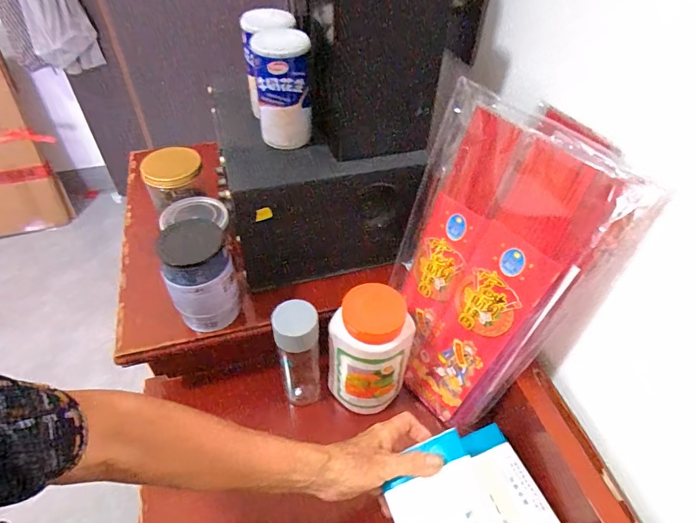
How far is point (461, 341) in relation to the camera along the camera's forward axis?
21.18 inches

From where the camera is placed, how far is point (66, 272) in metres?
1.885

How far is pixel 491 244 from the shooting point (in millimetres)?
474

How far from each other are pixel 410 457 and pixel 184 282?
30.4 centimetres

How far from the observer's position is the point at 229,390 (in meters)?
0.642

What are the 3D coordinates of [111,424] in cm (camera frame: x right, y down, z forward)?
(-18.6, 12.8, 33.9)

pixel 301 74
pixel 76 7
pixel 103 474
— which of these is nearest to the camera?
pixel 103 474

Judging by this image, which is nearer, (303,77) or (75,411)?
(75,411)

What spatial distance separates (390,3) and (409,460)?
0.460 meters

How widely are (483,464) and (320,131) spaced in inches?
17.75

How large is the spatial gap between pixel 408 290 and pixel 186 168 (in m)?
0.354

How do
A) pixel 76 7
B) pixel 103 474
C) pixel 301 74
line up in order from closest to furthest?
pixel 103 474 → pixel 301 74 → pixel 76 7

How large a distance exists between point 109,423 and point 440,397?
0.408 meters

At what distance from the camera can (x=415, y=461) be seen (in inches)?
16.23

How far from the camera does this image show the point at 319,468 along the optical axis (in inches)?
15.46

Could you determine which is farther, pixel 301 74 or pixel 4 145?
pixel 4 145

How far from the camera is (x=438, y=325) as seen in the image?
564mm

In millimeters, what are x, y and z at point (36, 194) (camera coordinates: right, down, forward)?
(-1255, -268, 1733)

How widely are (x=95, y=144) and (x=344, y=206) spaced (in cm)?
179.9

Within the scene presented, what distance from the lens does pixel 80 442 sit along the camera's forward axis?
305mm

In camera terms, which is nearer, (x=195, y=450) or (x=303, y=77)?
(x=195, y=450)

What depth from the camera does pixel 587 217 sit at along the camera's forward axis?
39.7 cm

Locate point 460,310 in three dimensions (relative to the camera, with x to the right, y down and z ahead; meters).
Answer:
(0.137, 0.060, 0.528)
